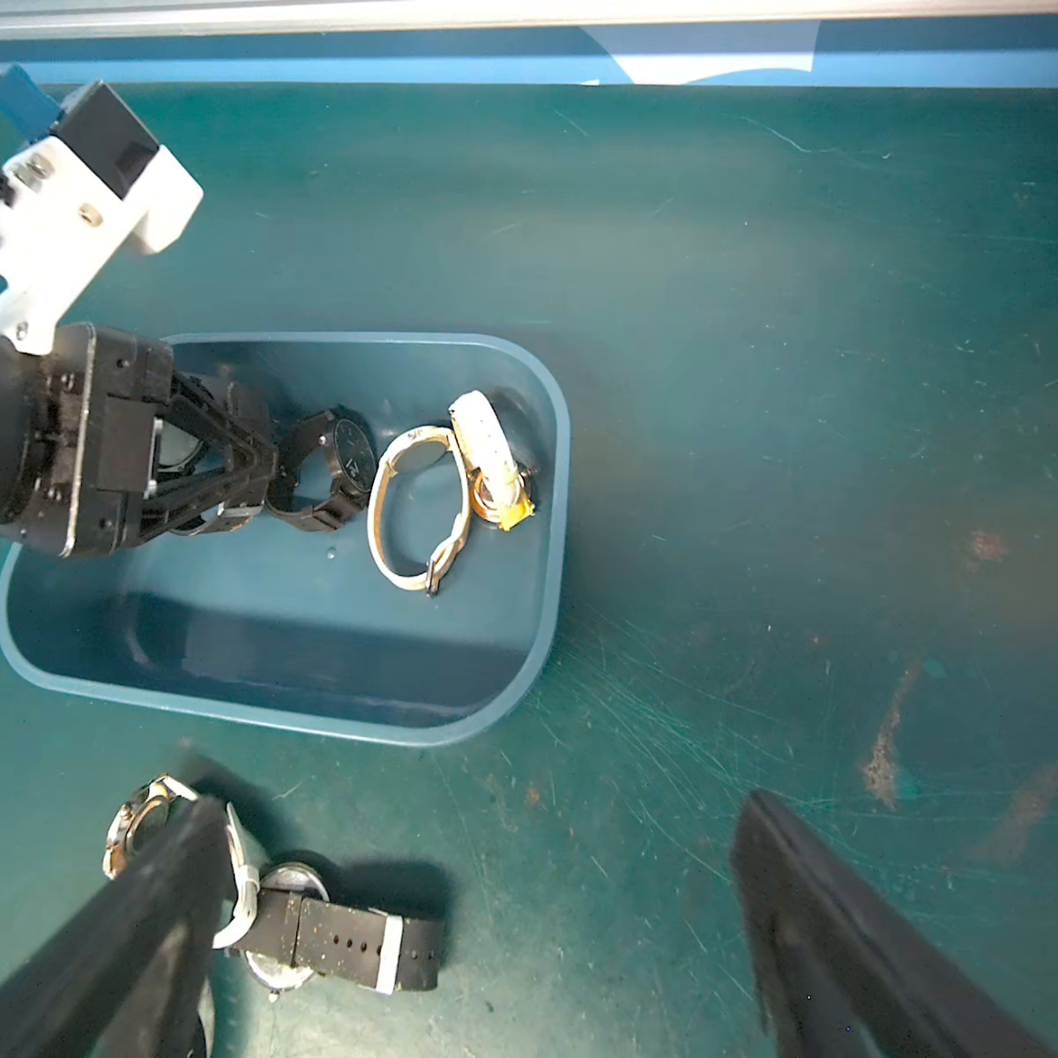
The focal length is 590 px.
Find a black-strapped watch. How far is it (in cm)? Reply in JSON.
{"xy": [333, 435], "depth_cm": 29.3}
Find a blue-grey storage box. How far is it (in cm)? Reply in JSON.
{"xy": [257, 626], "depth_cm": 30.1}
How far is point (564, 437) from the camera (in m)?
0.246
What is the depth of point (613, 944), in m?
0.227
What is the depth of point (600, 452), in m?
0.312
